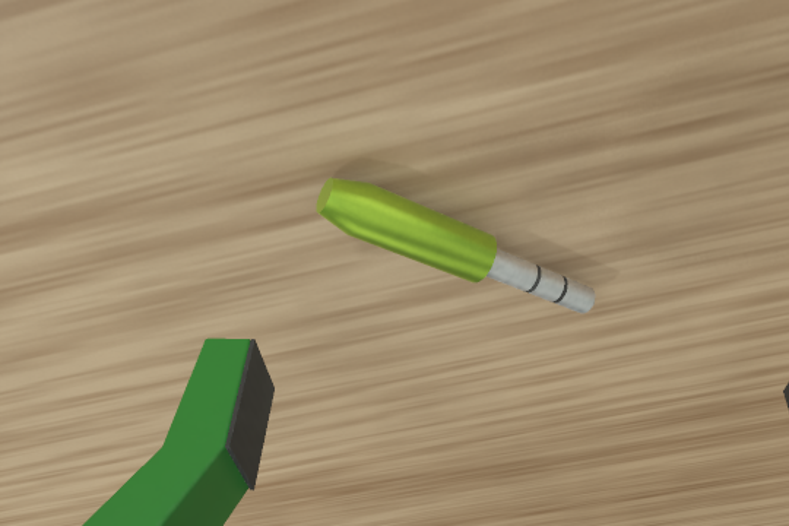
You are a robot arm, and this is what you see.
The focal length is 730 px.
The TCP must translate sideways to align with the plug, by 1.7 cm to the left.
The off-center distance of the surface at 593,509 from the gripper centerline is 3.6 cm to the right.
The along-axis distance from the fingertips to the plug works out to 2.2 cm.
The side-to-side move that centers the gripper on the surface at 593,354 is 2.2 cm to the right.
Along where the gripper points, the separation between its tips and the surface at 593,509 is 3.5 cm.
